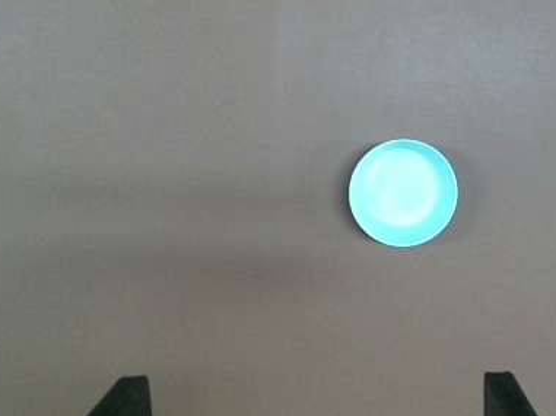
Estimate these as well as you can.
Give me the range from the camera to pixel (402, 168). Answer: 64.3 centimetres.
How far does the camera sit from pixel (333, 235)? Answer: 67.7 centimetres.
What distance separates pixel (291, 162) from the camera? Answer: 66.8 centimetres.
What is the distance between the camera and pixel (88, 123)? Answer: 69.1 centimetres.
From pixel (337, 253), how far is pixel (402, 168)? Answer: 12.8 centimetres.
How far do you reckon pixel (88, 123) is from pixel (289, 66)? Answer: 24.6 centimetres.
